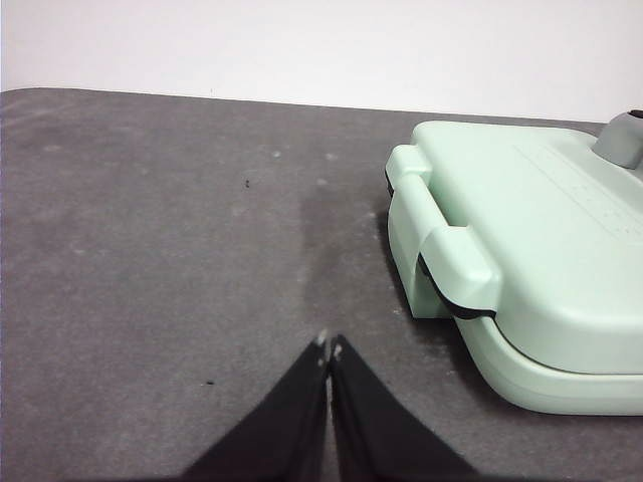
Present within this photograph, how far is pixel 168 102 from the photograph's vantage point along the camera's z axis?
64.5cm

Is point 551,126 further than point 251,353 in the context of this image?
Yes

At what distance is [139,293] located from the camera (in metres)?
0.304

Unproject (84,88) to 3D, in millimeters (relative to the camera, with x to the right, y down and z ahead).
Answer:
(-347, -217, 652)

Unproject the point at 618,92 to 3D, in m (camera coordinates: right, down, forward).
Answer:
(0.457, -0.235, 0.724)

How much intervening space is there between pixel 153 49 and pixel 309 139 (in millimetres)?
264

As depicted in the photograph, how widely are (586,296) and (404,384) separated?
10.9 centimetres

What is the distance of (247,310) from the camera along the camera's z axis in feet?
0.985

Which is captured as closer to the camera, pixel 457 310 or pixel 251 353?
pixel 457 310

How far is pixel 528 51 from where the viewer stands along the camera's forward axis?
67.7 centimetres

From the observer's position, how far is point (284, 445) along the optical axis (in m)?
0.073

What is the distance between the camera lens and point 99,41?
620mm

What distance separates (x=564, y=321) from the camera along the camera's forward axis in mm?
197

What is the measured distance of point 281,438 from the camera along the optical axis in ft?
0.247

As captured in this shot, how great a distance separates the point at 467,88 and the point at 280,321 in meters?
0.553

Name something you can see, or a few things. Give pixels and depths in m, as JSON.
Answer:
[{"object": "griddle", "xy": [522, 272], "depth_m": 0.218}]

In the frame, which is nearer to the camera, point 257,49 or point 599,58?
point 257,49

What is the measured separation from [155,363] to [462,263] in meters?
0.177
